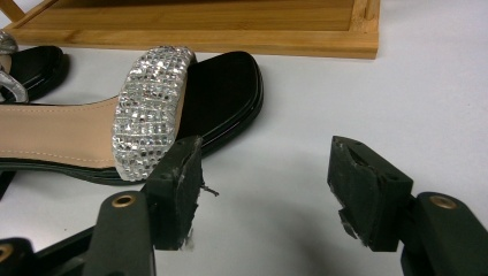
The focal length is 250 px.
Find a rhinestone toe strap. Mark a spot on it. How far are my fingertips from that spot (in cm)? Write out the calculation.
Where the fingertips would meet: at (263, 152), depth ≈ 11.2 cm
Rhinestone toe strap: at (144, 123), depth ≈ 12.4 cm
Ahead = object depth − fingertip depth = 12.4 − 11.2 = 1.2 cm
Right of the fingertips ≈ -5.8 cm
Down from the fingertips ≈ -1.4 cm
Distance = √(ahead² + right² + down²) = √(1.2² + (-5.8)² + (-1.4)²) = 6.1 cm
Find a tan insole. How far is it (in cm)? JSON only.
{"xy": [54, 133], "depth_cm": 15.5}
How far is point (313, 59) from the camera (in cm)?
19.0
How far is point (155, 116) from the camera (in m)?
0.126
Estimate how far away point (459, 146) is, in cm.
12.9
